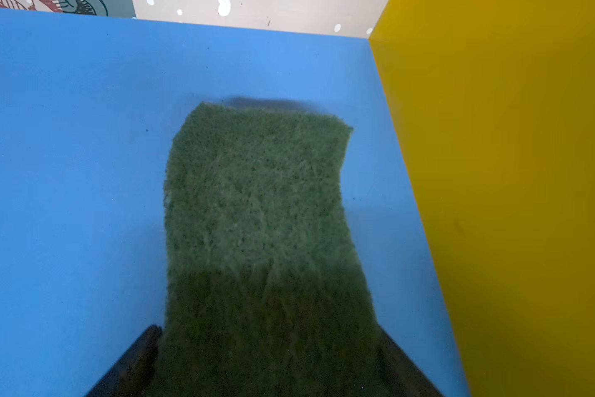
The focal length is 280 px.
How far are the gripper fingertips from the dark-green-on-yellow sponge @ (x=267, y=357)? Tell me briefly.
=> From the end effector fingertips to the dark-green-on-yellow sponge @ (x=267, y=357) it is 0.014 m.
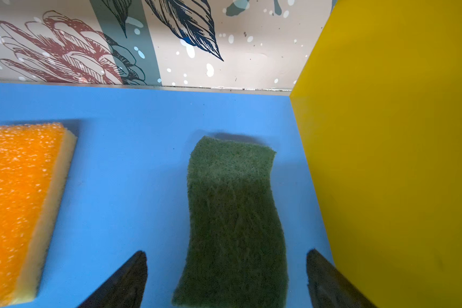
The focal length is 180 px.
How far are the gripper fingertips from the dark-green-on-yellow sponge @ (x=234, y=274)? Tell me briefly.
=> From the end effector fingertips to the dark-green-on-yellow sponge @ (x=234, y=274) it is 0.024 m.
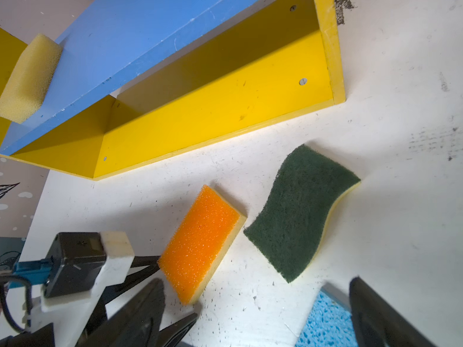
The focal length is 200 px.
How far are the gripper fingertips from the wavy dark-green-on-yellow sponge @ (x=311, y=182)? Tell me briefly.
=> From the end effector fingertips to the wavy dark-green-on-yellow sponge @ (x=311, y=182) it is 0.120 m.
